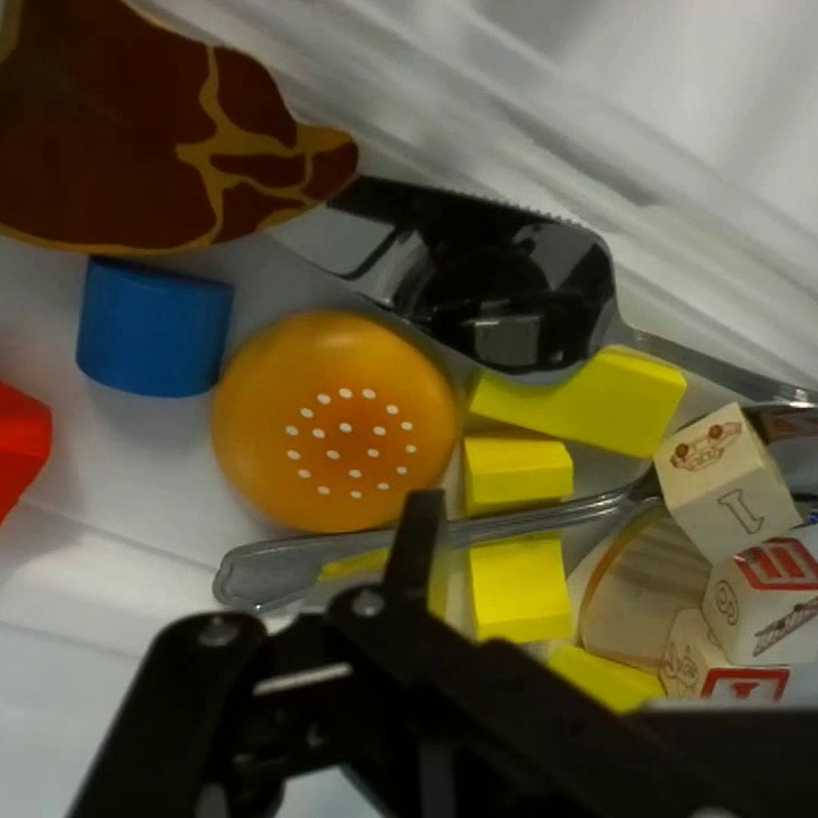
the orange bun seen at (333,422) breadth (centimeters)	7.0
the larger spoon seen at (516,283) to the blue cylinder seen at (155,330) straight line (centimeters)	9.5
measured distance the toy meat seen at (118,136) to the orange bun seen at (333,422) (centimeters)	8.8
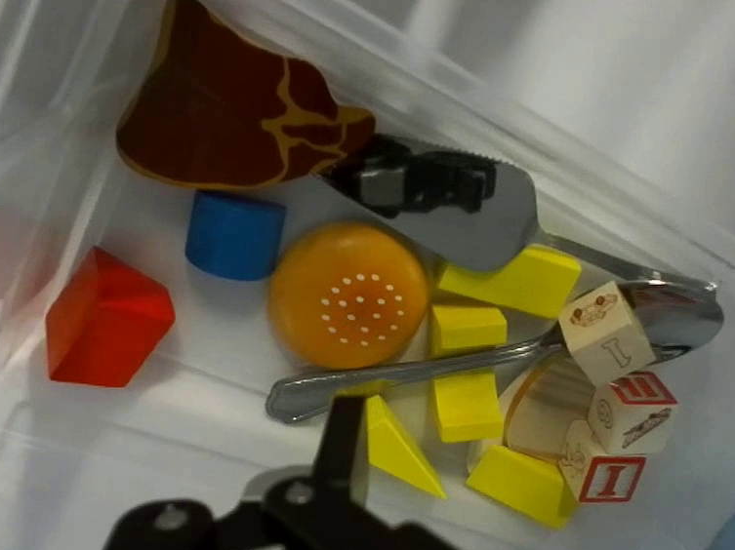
the letter block seen at (606,338) to the red block seen at (108,319) straight line (centimeters)	20.7
measured distance the spatula seen at (484,216) to the toy steak seen at (221,104) (centimeters)	11.3
